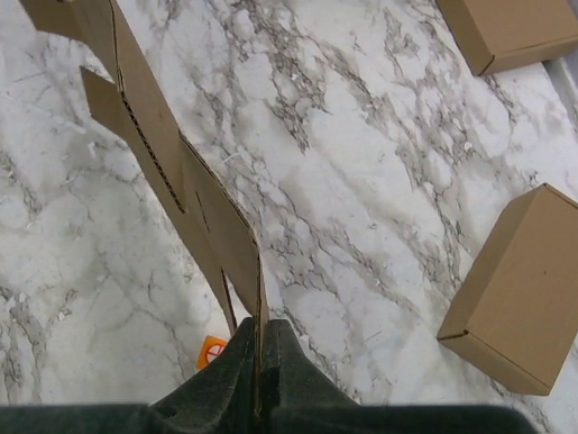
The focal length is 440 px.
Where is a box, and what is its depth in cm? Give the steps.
Position in the image: (521, 304)
Endpoints: (487, 373), (573, 201)
Apparent span = sqrt((573 - 487)^2 + (373 - 201)^2) = 192 px
Real span: about 18.8 cm
Distance = focal length * real span / apparent span = 440 * 18.8 / 192 = 43.1 cm
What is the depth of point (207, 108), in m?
0.454
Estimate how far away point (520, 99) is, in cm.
51.3
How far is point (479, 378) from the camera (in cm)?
42.6
